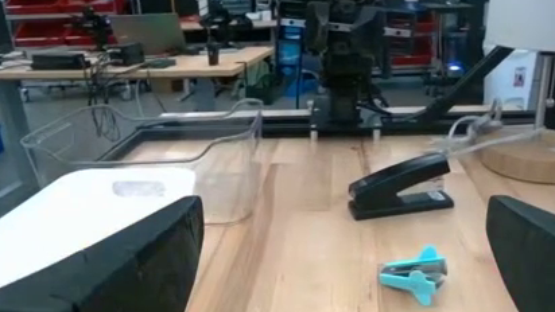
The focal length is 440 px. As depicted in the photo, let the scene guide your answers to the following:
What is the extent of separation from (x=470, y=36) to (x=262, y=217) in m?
4.093

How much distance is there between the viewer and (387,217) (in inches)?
19.35

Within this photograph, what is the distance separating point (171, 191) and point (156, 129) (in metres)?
0.387

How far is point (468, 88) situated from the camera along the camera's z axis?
2.301 ft

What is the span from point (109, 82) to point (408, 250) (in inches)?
77.20

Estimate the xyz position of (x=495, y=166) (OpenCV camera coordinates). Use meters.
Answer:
(0.298, 0.014, 0.575)

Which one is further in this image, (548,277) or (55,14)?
(55,14)

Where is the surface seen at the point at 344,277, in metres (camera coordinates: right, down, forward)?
(0.061, 0.111, 0.396)

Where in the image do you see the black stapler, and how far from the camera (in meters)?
(404, 182), 0.483 meters

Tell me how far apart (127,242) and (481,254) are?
1.329 feet

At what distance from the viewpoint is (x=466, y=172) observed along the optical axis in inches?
22.81

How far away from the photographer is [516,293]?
0.092 meters

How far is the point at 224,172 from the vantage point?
524mm

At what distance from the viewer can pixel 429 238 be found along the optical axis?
1.455 ft

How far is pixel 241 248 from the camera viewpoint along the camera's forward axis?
455mm

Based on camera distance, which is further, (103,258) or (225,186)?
(225,186)

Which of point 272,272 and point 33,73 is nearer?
point 272,272

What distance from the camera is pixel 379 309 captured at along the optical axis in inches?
13.87
